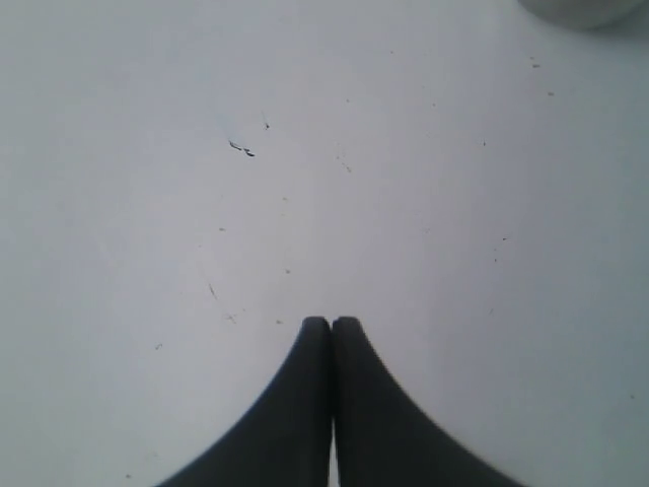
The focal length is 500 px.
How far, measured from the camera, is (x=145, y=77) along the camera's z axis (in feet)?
0.827

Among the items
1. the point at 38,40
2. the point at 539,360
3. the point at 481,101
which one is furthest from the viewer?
the point at 38,40

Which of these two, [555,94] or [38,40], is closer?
[555,94]

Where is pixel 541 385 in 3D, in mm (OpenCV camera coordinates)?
(92, 70, 214)

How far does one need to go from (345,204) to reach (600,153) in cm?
11.7

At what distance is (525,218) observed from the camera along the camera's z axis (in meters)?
0.225

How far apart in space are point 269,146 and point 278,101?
23 mm

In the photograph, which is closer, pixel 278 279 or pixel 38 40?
pixel 278 279

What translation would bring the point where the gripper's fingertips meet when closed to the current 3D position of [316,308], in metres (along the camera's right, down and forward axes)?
(-0.004, 0.008, 0.107)

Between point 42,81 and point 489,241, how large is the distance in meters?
0.234

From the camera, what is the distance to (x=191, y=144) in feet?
0.802

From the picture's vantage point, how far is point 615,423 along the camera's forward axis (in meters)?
0.209

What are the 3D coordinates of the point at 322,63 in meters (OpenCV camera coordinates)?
(0.000, -0.077, 0.245)

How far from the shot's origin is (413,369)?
0.219 m

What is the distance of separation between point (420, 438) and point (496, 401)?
0.537 ft

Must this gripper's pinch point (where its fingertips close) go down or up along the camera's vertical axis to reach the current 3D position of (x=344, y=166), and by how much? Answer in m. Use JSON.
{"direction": "up", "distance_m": 0.058}

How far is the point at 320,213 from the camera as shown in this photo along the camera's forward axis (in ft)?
0.766

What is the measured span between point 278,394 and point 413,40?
20.5 centimetres

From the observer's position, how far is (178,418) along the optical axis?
0.737 ft

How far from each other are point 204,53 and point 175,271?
0.109 meters

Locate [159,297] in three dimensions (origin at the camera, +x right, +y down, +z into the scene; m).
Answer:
(-0.076, 0.036, 0.234)

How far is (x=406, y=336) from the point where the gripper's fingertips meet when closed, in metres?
0.110

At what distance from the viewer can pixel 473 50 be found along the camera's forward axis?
0.240m

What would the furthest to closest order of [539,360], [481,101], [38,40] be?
[38,40] → [481,101] → [539,360]

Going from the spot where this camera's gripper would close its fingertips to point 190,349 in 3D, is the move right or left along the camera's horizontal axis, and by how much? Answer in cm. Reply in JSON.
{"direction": "left", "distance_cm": 6.2}

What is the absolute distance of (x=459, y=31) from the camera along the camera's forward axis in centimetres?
24.2

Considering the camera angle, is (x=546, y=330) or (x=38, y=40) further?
(x=38, y=40)
